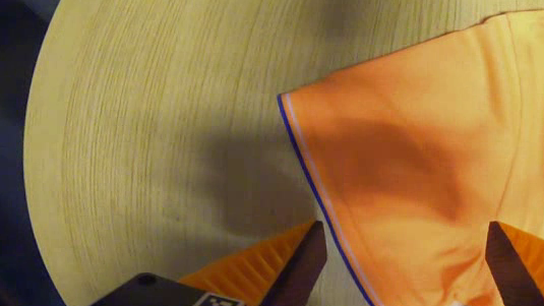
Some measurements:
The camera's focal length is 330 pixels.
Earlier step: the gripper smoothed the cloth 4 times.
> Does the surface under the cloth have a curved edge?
Yes, its edge curves round on the left side.
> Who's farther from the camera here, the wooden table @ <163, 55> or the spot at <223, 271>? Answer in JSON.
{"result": "wooden table @ <163, 55>"}
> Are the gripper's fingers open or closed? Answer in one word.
Open
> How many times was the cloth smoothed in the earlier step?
4 times
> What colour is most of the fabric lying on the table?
Most of the fabric is orange.
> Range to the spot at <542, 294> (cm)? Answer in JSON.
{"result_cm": 6.9}
